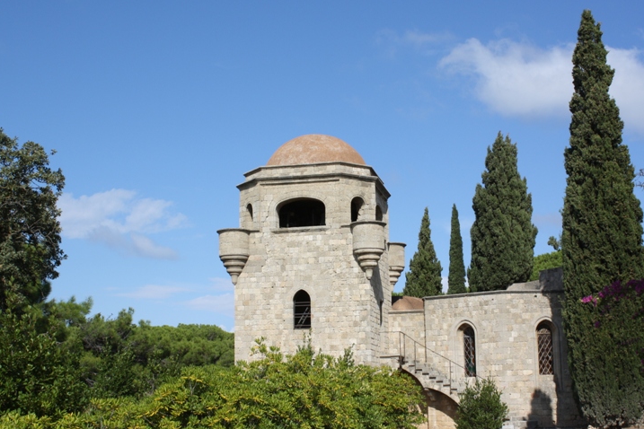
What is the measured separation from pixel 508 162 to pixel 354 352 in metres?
14.6

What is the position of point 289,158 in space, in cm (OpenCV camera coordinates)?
(-108, -188, 2582)

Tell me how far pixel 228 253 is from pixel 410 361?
7.07 m

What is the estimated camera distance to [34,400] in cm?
1295

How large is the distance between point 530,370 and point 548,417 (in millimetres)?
1557

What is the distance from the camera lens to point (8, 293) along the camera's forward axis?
14583 millimetres

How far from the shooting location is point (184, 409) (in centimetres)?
1298

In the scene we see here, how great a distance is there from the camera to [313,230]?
24629 mm

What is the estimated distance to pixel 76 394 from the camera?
13.8 m

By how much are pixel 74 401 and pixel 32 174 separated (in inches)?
598

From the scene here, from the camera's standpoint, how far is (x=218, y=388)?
538 inches

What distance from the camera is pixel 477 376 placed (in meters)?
24.9

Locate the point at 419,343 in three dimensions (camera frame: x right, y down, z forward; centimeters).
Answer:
(335, 444, 2643)

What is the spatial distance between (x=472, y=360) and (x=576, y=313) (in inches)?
197

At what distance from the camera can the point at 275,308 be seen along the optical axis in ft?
80.0

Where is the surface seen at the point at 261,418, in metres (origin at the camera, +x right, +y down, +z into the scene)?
(-1.08, 3.68, 13.84)

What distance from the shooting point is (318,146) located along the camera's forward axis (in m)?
26.0

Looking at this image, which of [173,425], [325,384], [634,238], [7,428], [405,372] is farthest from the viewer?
[405,372]

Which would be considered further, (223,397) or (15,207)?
(15,207)

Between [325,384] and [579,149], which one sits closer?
[325,384]

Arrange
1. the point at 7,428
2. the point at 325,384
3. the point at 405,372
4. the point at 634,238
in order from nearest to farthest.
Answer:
1. the point at 7,428
2. the point at 325,384
3. the point at 634,238
4. the point at 405,372

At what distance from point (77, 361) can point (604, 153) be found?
14811mm

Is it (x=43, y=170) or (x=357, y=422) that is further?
(x=43, y=170)
